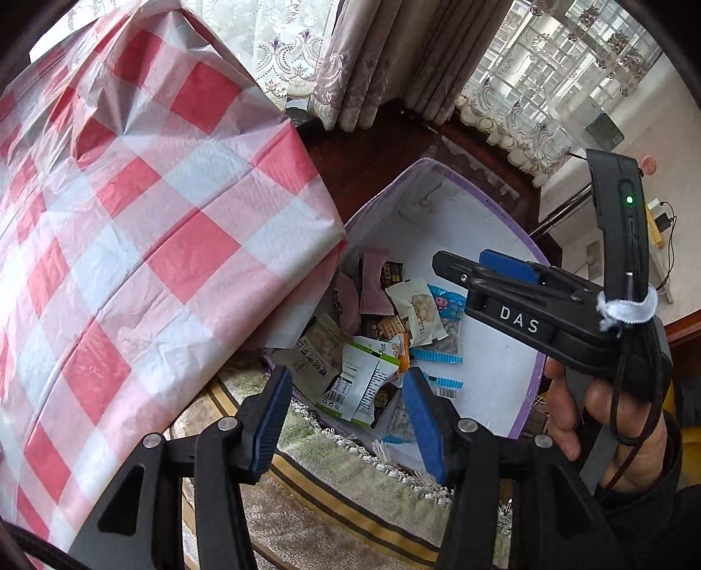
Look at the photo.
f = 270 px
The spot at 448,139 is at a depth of 146 cm.
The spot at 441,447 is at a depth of 7 cm.
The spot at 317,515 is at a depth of 9 cm.
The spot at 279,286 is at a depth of 17 cm.
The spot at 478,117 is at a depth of 118 cm.
